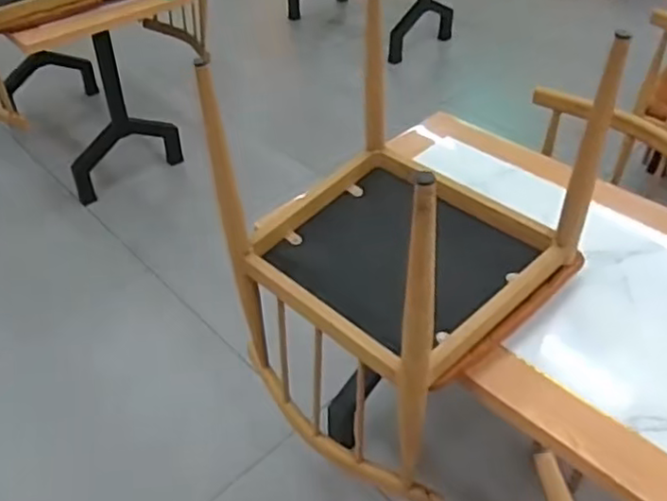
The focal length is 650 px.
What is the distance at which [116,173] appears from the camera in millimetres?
2363

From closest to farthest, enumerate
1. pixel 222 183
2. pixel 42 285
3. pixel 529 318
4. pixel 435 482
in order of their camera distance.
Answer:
pixel 222 183
pixel 529 318
pixel 435 482
pixel 42 285

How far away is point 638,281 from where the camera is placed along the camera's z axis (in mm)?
1105

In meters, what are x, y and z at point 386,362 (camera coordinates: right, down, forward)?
(0.072, 0.153, 0.918)

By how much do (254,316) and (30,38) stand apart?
4.457 feet

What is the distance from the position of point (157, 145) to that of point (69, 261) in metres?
0.710

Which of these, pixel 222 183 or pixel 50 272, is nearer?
pixel 222 183

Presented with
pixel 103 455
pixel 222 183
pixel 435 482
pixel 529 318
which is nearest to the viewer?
pixel 222 183

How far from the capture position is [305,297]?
39.34 inches

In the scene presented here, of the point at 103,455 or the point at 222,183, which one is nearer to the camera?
the point at 222,183

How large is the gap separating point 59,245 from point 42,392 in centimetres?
43.0

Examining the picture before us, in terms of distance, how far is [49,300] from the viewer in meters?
1.864

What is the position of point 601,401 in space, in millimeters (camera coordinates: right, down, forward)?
(397, 222, 1017)

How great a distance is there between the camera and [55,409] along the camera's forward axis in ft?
5.650

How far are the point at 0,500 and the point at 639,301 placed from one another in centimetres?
144.6

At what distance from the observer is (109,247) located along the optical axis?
199.5 cm

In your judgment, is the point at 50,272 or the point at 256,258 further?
the point at 50,272

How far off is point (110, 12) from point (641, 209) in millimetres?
1718

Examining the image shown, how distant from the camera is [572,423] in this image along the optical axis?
0.935 meters

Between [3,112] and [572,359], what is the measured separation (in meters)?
1.763

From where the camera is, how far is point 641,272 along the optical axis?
3.672ft

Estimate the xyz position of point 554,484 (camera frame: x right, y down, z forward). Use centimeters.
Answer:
(23.7, 25.1, 74.2)

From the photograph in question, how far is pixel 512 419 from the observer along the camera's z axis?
955 millimetres
